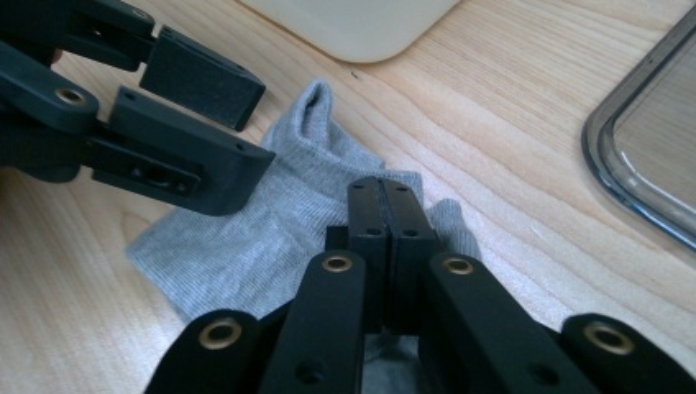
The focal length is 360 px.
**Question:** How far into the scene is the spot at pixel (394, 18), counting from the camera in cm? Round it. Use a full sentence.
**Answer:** The spot at pixel (394, 18) is at a depth of 15 cm.

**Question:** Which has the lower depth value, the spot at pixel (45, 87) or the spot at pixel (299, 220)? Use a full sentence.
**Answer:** Of the two, the spot at pixel (45, 87) and the spot at pixel (299, 220), the one nearest the camera is the spot at pixel (45, 87).

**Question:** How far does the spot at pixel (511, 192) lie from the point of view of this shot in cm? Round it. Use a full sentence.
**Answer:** Measured from the camera, the spot at pixel (511, 192) is 13 cm away.

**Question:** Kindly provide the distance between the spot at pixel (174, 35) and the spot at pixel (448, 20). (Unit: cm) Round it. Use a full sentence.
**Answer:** Measured point to point, the spot at pixel (174, 35) and the spot at pixel (448, 20) are 12 cm apart.

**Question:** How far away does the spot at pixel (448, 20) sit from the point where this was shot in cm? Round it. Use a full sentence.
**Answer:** From the viewpoint of this photo, the spot at pixel (448, 20) is 17 cm away.

